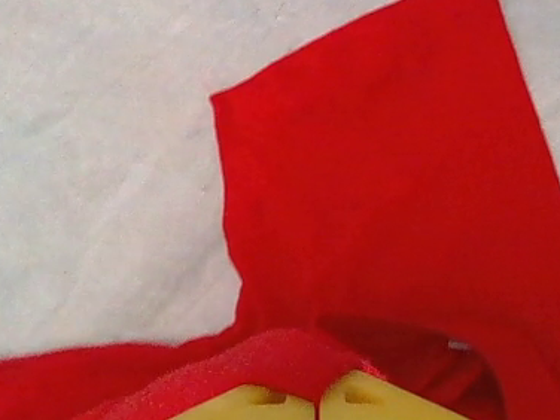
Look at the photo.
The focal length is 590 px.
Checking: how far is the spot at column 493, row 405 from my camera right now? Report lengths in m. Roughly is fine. around 0.25 metres
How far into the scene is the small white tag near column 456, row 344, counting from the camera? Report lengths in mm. around 259 millimetres
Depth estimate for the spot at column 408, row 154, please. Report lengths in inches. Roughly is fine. around 11 inches
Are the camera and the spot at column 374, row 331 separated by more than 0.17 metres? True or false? true
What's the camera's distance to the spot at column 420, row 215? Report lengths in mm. around 284 millimetres
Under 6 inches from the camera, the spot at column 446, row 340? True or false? false
